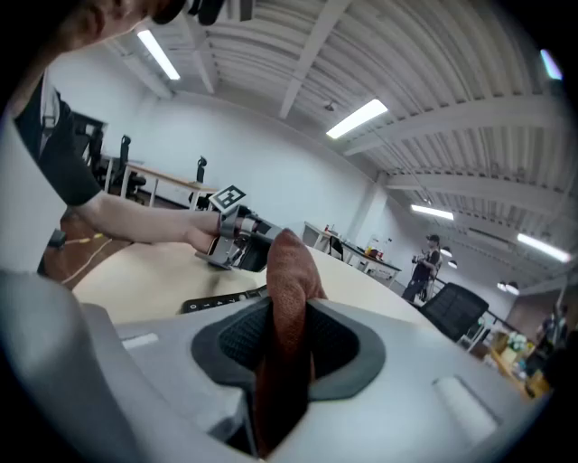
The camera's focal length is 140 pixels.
I need the actual distance from pixel (x=273, y=144) to pixel (x=396, y=138), not the on-screen one. (in centimetres)
251 centimeters
What's the camera's distance to pixel (x=215, y=267)? (in centimetres)
27 centimeters
Give me the range from the camera to pixel (x=168, y=278). (in centimetres)
17 centimeters
What's the distance from my viewpoint to pixel (x=396, y=138)? (in centimetres)
172 centimeters
